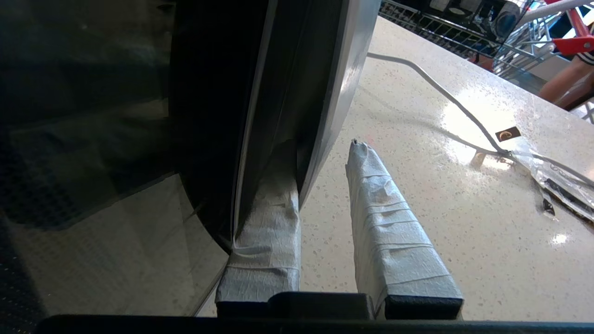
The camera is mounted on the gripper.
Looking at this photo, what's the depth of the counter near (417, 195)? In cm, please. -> around 35.0 centimetres
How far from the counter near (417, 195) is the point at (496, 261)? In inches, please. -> around 4.2 inches
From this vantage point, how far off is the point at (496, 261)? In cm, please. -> around 32.3 centimetres
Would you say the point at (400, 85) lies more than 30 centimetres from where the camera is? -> yes
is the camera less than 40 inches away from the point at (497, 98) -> yes
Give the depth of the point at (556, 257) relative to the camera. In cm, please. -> around 34.9 centimetres
